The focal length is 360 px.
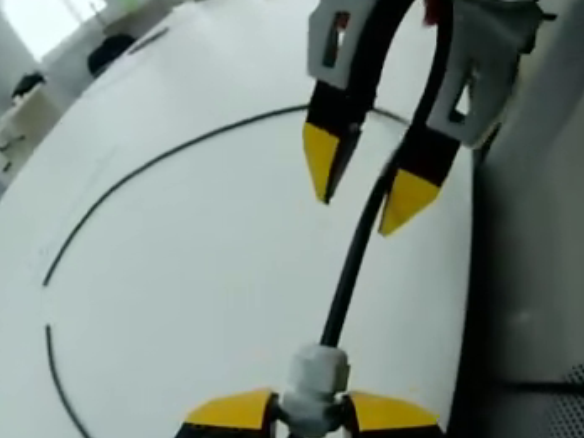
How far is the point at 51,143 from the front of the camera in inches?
32.95

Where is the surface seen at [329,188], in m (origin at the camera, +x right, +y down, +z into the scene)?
(0.019, -0.015, 0.178)

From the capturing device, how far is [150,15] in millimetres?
2063

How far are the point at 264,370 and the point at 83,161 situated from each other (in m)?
0.591

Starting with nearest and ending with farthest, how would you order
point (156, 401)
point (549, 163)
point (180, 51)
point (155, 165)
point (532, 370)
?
point (532, 370)
point (549, 163)
point (156, 401)
point (155, 165)
point (180, 51)

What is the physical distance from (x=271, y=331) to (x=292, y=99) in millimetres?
299

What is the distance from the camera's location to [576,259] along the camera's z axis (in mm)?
135

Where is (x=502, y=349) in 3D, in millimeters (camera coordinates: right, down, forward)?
(127, 79, 178)

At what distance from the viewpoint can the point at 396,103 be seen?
358mm

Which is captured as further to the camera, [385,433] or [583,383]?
[583,383]

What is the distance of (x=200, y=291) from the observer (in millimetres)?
301

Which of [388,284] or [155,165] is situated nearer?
[388,284]

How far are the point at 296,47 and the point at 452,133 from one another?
1.615 ft

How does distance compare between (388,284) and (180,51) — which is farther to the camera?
(180,51)

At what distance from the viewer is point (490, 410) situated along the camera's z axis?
0.527ft

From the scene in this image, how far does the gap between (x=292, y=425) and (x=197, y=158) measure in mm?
382

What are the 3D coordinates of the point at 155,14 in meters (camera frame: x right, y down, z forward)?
(-0.961, -1.426, 2.046)

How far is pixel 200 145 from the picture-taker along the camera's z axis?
453mm

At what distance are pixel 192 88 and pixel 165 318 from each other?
0.446 meters

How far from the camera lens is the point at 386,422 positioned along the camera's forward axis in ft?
0.273

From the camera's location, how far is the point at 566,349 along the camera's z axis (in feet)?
0.401

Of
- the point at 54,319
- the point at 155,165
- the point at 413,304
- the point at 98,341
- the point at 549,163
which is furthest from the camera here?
the point at 155,165

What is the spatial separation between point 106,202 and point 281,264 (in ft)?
1.061
